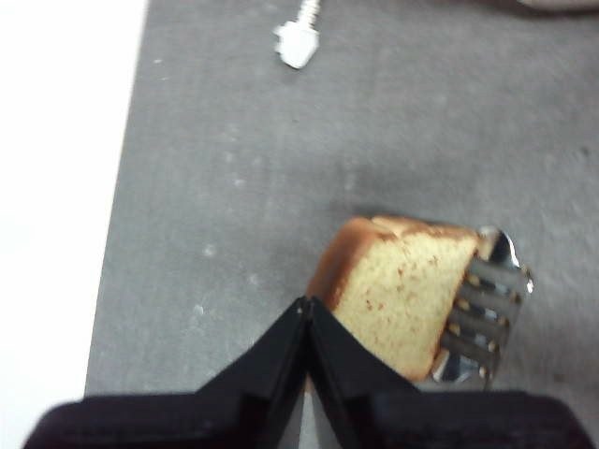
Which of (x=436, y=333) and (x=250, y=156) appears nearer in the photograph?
(x=436, y=333)

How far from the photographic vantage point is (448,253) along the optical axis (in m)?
0.271

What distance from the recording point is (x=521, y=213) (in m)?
0.289

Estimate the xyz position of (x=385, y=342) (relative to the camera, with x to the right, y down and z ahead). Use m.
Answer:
(0.046, 0.069, 0.251)

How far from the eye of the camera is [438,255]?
0.261 m

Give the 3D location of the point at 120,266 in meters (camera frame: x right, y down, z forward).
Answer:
(-0.248, 0.055, 0.569)

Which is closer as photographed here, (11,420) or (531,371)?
(531,371)

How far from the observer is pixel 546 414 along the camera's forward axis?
53 mm

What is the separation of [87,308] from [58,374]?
91mm

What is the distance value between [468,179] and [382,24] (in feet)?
0.507

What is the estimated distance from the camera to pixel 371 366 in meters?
0.088

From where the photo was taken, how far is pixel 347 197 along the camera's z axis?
1.211ft

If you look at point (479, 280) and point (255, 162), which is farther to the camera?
point (255, 162)

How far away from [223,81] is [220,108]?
29 millimetres

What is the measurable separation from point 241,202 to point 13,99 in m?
0.290

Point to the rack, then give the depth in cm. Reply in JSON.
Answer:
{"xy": [477, 319], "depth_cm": 29.9}

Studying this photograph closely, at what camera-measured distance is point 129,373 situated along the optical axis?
1.788 feet

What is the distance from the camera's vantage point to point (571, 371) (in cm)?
26.7
